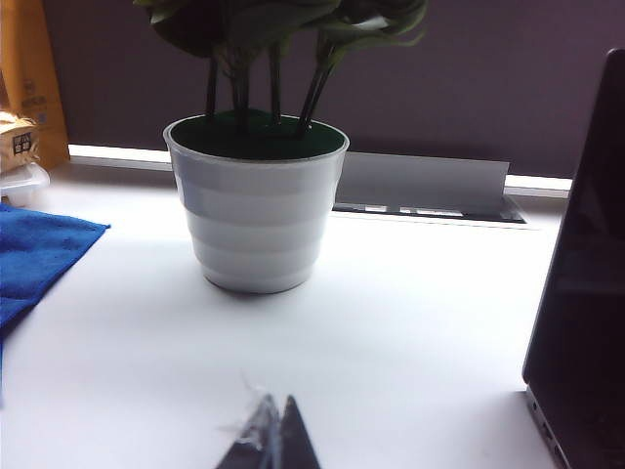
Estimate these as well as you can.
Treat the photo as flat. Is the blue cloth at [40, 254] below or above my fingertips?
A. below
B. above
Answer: B.
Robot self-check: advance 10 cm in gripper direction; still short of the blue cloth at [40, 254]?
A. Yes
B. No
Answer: A.
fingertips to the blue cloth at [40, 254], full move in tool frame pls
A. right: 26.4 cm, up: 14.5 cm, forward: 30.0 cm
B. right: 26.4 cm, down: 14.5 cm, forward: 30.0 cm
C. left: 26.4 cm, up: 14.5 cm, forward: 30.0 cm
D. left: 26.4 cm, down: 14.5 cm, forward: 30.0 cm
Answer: D.
